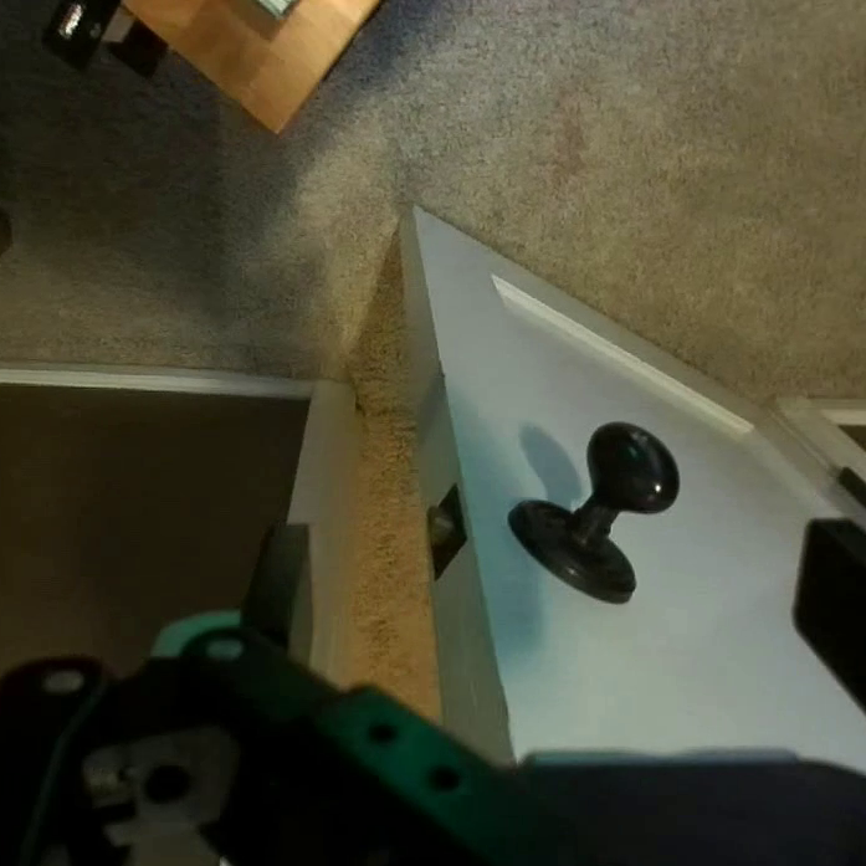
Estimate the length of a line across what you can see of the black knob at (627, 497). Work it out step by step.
Physical size ≈ 7.4 cm
Edge pixels: (553, 572), (670, 455)
Size in pixels = sqrt((670 - 553)^2 + (572 - 455)^2) = 165 px
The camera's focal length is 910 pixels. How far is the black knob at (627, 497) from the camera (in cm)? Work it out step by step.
Distance = focal length * physical size / size in pixels = 910 * 7.4 / 165 = 40.8 cm
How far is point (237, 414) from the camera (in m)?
1.255
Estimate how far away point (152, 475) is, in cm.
106.5
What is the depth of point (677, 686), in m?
0.381
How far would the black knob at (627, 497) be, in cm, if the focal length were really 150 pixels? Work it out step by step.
Distance = focal length * physical size / size in pixels = 150 * 7.4 / 165 = 6.7 cm
